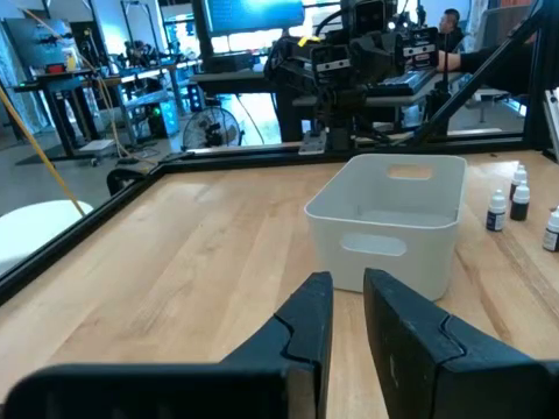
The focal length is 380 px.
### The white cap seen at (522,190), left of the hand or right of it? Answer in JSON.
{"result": "right"}

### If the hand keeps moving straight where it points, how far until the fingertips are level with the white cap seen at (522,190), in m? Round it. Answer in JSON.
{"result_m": 0.35}

